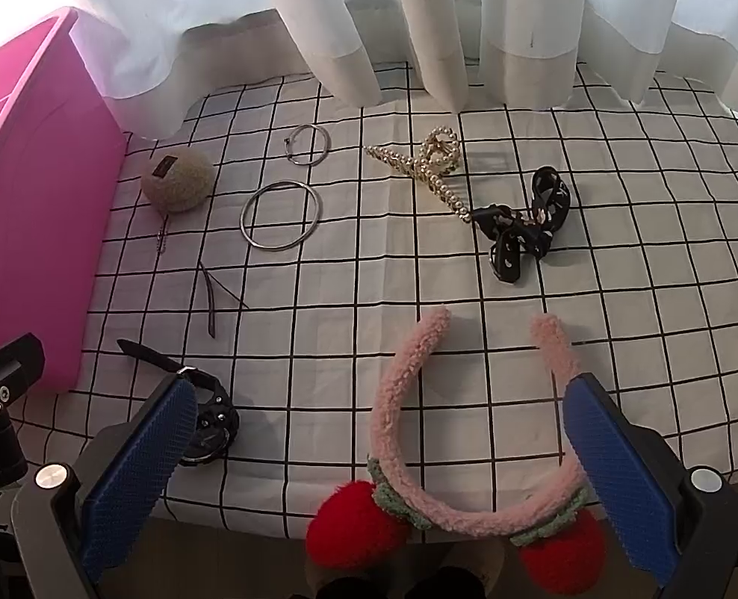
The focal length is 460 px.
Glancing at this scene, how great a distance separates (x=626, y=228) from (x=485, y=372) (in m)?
0.178

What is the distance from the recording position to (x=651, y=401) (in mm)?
289

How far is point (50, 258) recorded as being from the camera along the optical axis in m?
0.325

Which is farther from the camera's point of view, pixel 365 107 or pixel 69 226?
pixel 365 107

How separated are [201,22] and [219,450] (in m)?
0.434

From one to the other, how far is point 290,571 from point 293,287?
0.758 metres

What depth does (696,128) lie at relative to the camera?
1.228 ft

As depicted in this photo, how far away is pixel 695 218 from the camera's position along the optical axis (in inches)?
13.24

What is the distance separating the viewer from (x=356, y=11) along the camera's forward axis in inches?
16.01

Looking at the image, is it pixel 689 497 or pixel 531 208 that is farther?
pixel 531 208

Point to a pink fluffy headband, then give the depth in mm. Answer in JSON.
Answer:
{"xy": [453, 426], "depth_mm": 307}

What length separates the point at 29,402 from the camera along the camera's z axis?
1.136ft

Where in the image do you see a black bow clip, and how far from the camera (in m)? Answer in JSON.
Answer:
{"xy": [524, 224], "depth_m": 0.324}

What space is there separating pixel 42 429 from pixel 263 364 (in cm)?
23.3

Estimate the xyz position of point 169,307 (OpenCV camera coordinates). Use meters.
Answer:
(-0.169, 0.009, 0.364)

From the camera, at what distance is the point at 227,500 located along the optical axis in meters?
0.302

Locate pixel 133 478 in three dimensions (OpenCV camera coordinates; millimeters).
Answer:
(-48, 37, 79)

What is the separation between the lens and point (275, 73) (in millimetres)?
482

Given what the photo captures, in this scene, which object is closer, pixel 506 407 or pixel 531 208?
pixel 506 407
